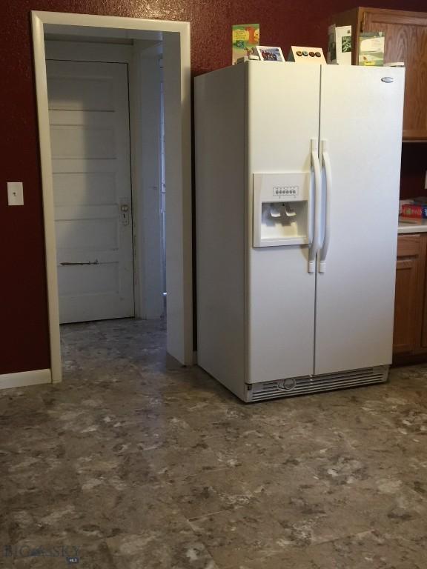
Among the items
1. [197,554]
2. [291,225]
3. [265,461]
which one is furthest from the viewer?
[291,225]

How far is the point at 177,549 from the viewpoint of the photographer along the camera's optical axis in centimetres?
227

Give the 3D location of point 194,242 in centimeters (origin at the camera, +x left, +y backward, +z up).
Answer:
(12, -407, 26)

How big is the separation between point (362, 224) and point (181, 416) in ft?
4.64

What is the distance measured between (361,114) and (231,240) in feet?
3.12

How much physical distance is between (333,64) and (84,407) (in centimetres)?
225

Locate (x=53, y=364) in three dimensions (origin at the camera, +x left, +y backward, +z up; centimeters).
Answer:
(94, -386, -47)

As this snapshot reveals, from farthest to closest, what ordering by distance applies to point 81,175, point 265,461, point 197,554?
point 81,175 > point 265,461 > point 197,554

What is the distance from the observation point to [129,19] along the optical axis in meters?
3.66

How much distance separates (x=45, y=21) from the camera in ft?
11.6

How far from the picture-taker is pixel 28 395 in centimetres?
370

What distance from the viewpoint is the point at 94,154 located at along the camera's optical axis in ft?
16.8

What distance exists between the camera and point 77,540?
2.32 m

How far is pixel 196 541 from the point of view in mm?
2316

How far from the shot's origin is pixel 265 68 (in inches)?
127

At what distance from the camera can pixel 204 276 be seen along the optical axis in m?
3.96

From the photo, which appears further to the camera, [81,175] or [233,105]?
[81,175]

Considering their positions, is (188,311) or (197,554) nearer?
(197,554)

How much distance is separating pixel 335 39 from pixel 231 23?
660 mm

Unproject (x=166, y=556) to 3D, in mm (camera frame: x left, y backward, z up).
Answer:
(159, -2230, -918)

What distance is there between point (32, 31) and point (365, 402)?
8.75ft

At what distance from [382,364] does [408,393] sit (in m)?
0.22

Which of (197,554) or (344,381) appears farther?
(344,381)
